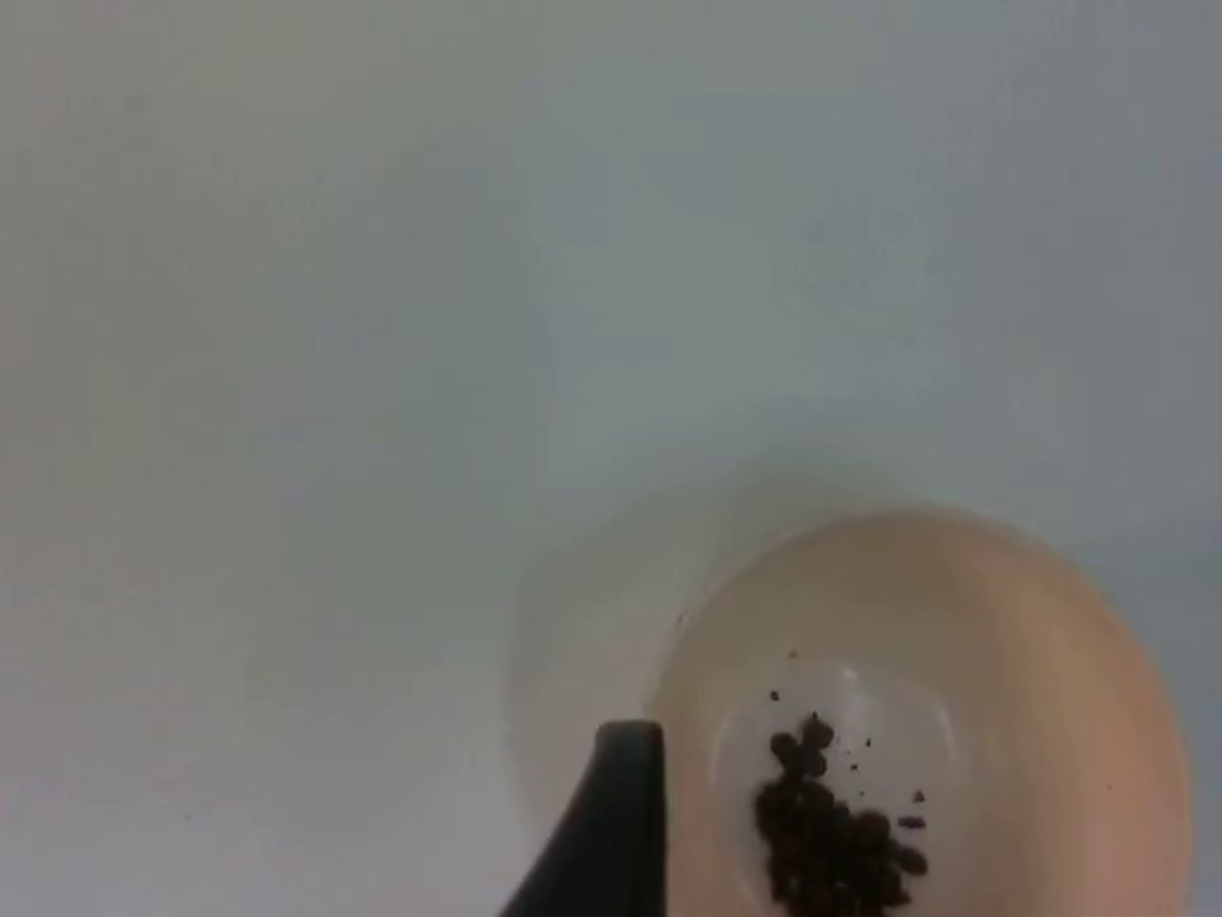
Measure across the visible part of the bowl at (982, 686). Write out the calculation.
True size ≈ 13.8 cm
Edge pixels: (650, 714), (1171, 714)
Size in pixels = 1171 − 650 = 521 px
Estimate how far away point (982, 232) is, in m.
0.394
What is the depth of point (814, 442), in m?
0.371
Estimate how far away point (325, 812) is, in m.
0.326
